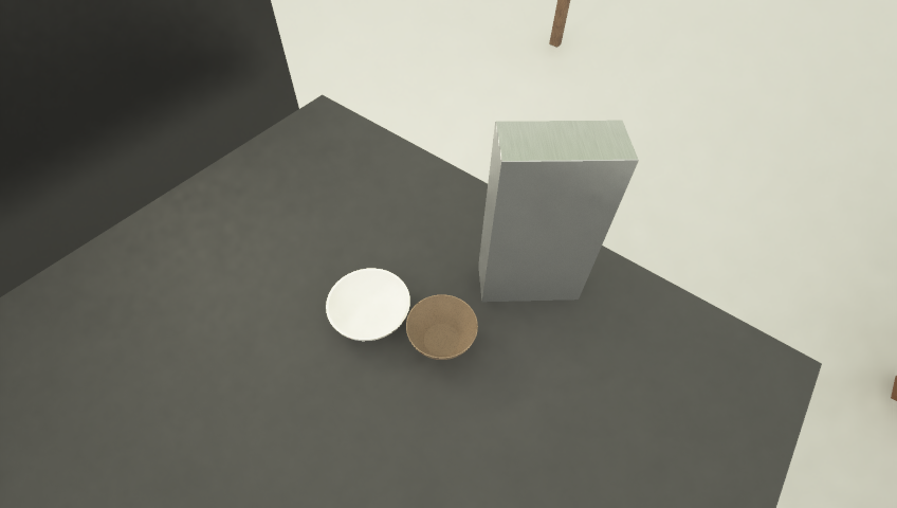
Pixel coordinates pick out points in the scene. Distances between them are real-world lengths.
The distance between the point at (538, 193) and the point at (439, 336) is 0.232 m.
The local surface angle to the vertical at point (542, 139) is 90 degrees.
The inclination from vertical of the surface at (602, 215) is 0 degrees.
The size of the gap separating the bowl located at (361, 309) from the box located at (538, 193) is 0.096 m.
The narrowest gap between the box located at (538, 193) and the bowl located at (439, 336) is 0.038 m.
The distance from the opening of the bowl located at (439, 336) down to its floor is 0.037 m.
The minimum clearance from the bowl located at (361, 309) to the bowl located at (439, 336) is 0.009 m.
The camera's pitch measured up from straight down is 37 degrees.
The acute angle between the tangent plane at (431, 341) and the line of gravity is 89 degrees.
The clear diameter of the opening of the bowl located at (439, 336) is 0.084 m.
